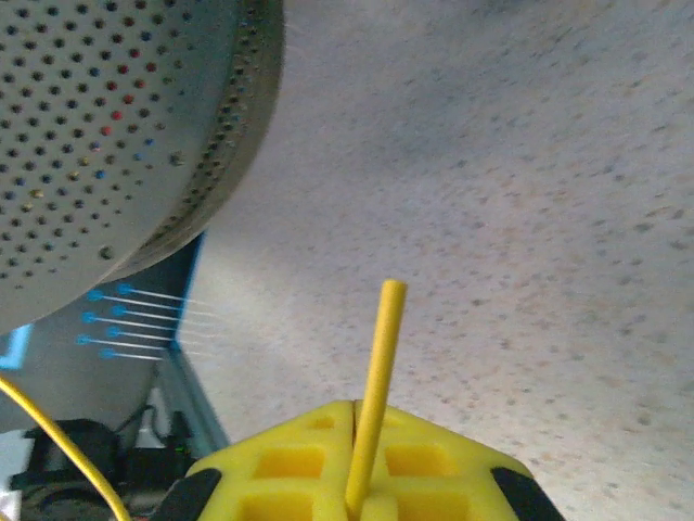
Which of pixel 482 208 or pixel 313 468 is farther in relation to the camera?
pixel 482 208

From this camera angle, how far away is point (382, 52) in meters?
0.319

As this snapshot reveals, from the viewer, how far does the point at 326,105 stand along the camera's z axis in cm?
38.3

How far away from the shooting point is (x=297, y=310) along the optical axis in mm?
337

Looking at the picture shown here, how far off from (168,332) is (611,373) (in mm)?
727

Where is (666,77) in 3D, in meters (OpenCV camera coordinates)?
(0.108, -0.064, 0.143)

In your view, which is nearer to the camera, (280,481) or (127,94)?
(280,481)

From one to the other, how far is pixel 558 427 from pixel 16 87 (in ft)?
0.597

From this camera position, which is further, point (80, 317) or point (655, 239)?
point (80, 317)

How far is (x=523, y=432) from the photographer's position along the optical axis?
15.7 centimetres

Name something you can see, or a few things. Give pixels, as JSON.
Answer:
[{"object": "yellow wire", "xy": [376, 359]}]

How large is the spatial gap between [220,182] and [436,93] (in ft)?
0.553

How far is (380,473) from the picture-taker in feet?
0.204

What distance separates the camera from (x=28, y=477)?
35.4cm

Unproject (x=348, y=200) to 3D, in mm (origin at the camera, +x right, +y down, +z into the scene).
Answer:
(0, -47, 308)

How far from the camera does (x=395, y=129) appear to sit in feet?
0.912

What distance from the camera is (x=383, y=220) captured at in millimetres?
266

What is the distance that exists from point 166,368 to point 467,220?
61.9cm
